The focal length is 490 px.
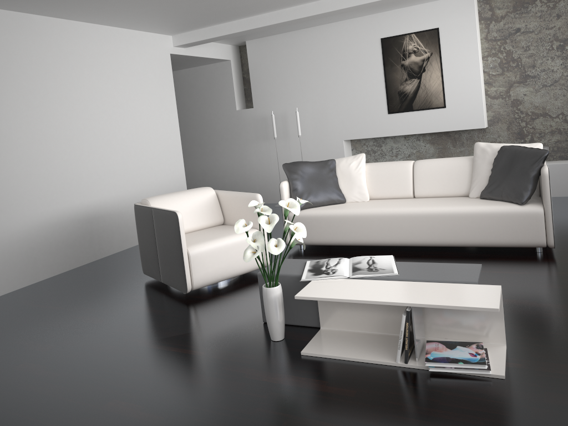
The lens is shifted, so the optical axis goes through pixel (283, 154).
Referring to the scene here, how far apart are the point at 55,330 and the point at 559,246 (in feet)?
12.4

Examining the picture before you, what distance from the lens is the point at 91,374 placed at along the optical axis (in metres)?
2.59

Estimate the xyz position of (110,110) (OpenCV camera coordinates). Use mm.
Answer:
(-1923, -484, 5401)

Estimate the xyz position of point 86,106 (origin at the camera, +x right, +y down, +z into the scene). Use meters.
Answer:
(-2.07, -0.50, 5.12)

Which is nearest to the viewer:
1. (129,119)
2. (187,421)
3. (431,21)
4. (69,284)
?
(187,421)

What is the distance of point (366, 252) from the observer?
4.29 meters

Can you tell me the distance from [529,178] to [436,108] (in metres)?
2.58

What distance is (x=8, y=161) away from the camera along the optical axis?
4346 mm

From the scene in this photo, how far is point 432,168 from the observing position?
4.55 meters

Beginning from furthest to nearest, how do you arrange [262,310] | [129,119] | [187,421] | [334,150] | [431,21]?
[334,150] > [431,21] > [129,119] > [262,310] > [187,421]

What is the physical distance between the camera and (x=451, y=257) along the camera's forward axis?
12.7 ft

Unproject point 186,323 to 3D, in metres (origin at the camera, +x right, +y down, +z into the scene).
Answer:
(-0.63, 1.08, 3.14)

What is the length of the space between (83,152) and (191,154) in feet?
10.3

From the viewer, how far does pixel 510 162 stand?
13.2 feet

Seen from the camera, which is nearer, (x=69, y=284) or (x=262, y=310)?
(x=262, y=310)

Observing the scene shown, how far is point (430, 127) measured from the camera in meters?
6.27

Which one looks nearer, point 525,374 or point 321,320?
point 525,374

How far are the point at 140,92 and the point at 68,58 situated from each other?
3.29 feet

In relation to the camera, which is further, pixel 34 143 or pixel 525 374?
pixel 34 143

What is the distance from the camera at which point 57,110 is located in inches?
190

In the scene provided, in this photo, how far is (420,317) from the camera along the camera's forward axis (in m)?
2.43

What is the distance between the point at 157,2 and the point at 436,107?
3.60m

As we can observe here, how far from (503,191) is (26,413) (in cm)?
352
